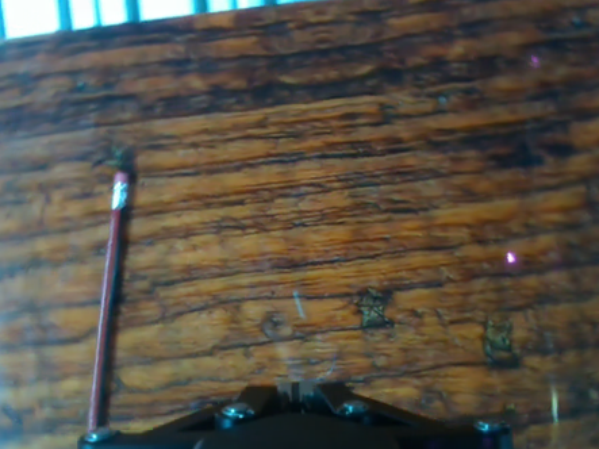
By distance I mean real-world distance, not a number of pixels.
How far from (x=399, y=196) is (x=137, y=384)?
0.20m

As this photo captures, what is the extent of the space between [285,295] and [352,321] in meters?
0.04

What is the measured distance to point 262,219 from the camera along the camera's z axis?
362 millimetres

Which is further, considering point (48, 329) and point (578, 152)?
point (48, 329)

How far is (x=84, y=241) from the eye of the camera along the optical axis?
1.208 ft

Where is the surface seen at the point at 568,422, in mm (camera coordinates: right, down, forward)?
(162, 119, 368)

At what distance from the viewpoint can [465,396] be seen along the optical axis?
36.8 centimetres

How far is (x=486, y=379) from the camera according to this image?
367 mm

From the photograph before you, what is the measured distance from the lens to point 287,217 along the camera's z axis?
361 millimetres

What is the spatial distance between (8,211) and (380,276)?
225 mm

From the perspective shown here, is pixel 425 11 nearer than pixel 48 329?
Yes

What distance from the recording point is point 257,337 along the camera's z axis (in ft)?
1.21

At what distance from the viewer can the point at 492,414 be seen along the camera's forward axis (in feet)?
1.21

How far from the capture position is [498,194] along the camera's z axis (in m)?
0.35

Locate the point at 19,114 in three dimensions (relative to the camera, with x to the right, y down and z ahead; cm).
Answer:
(-16.4, -6.4, 36.2)

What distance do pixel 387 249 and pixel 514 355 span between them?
0.325 feet

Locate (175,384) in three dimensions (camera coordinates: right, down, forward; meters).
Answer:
(-0.076, 0.098, 0.376)

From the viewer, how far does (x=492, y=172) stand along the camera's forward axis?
35.3cm

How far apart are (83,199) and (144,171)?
4.0 cm

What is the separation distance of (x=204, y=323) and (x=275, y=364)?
49 mm
